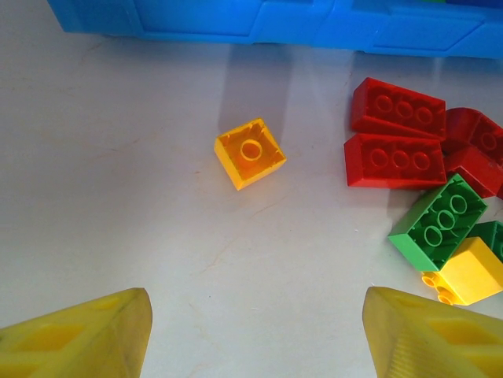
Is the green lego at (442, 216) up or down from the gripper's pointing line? down
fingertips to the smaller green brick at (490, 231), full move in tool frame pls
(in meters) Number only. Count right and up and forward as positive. (0.154, -0.041, 0.101)
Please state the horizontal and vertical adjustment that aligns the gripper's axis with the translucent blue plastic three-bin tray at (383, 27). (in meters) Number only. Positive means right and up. (0.081, 0.080)
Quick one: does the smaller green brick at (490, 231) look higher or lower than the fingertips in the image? higher
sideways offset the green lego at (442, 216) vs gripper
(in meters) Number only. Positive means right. 0.125
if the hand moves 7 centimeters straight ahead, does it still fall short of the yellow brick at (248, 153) yes
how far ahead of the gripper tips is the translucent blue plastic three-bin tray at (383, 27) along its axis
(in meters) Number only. 0.152
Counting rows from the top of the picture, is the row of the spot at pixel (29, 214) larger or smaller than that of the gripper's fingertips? smaller
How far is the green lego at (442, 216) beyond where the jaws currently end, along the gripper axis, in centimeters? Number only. 10.8
